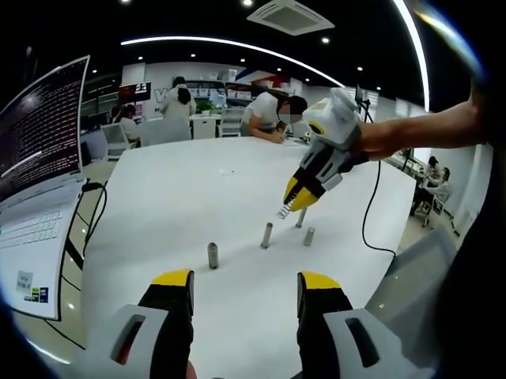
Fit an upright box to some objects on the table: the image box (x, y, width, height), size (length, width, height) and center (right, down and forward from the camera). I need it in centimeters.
1. metal cylinder: [208, 242, 10, 27], [1.3, 1.1, 5.6], [-6.4, 11.2, 25.0] cm

